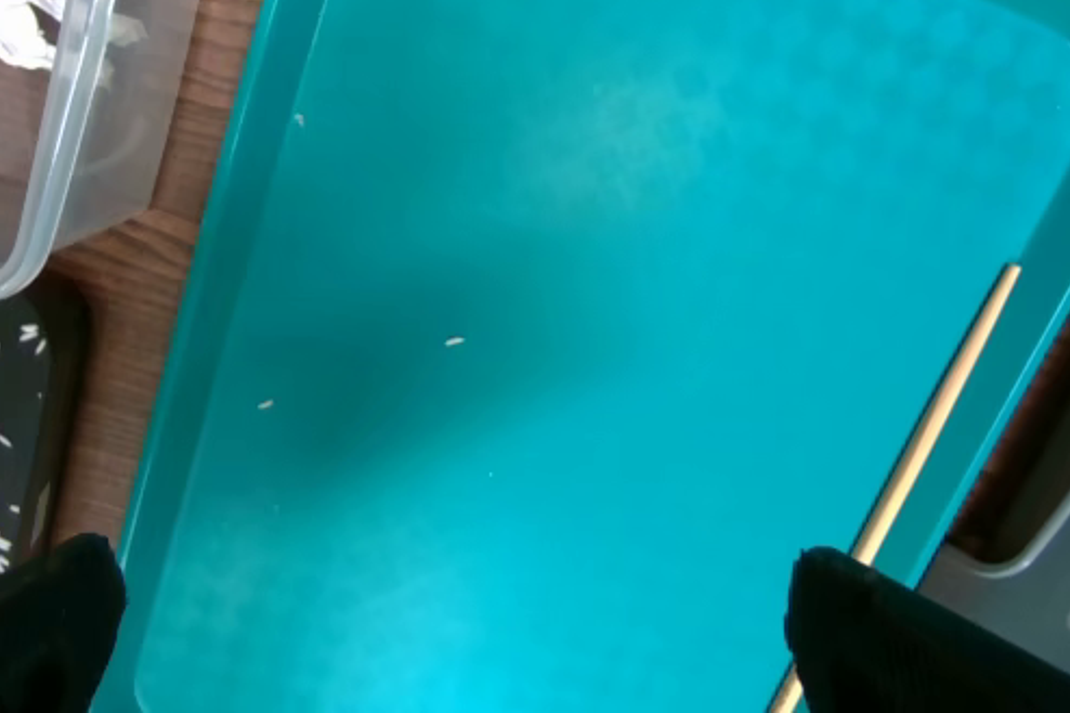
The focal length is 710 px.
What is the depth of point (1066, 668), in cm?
23.9
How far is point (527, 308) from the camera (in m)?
0.261
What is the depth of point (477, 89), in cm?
24.3
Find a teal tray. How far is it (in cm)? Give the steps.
Pixel: (644, 174)
Opposite edges: (180, 322), (1060, 322)
Span in pixels = 1060 - 180 = 880 px
Real span ≈ 31.8 cm
Depth = focal length · real span / span in pixels = 710 · 31.8 / 880 = 25.7 cm
